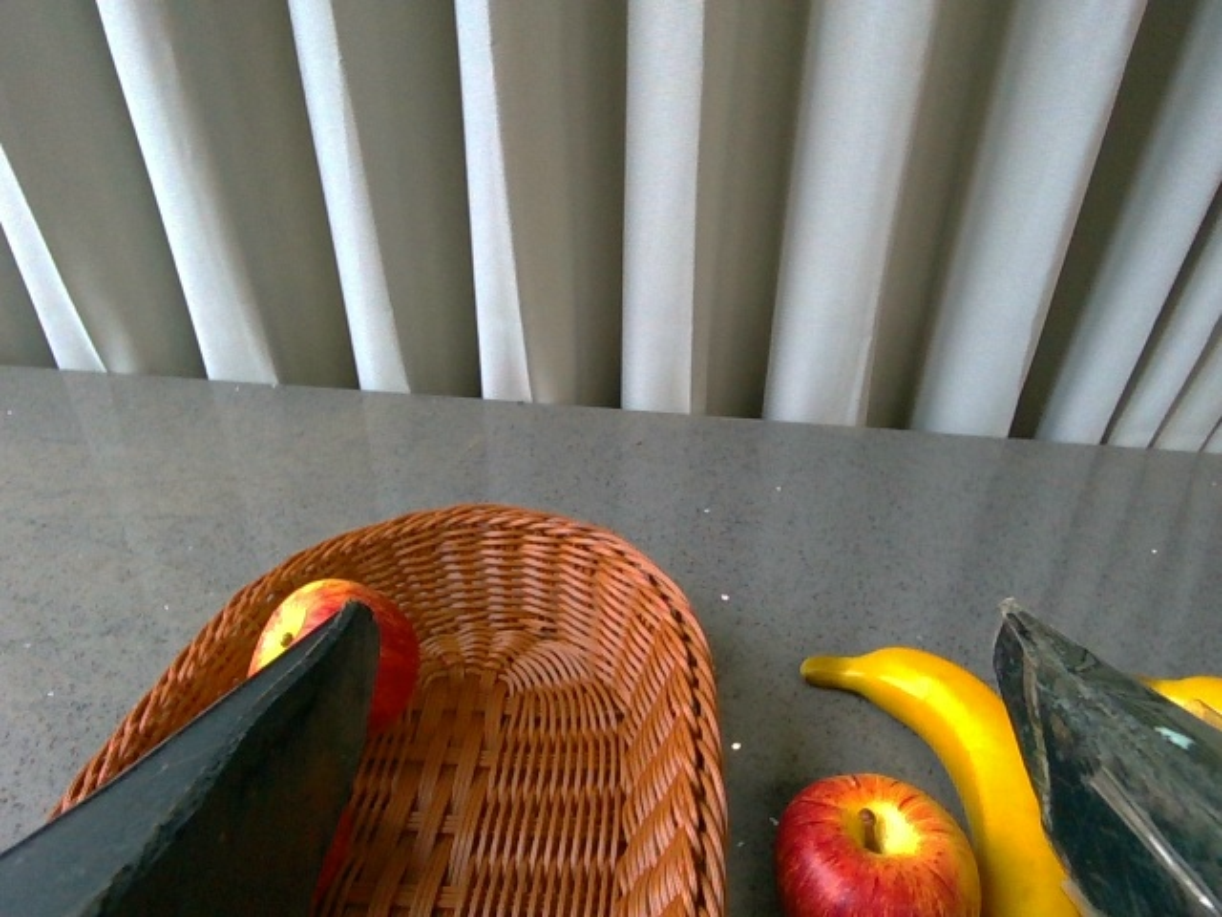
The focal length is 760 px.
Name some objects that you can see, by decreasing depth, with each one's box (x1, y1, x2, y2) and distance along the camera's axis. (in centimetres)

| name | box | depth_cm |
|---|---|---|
| white curtain | [0, 0, 1222, 453] | 60.3 |
| brown wicker basket | [55, 504, 726, 917] | 35.5 |
| red apple | [775, 774, 981, 917] | 28.3 |

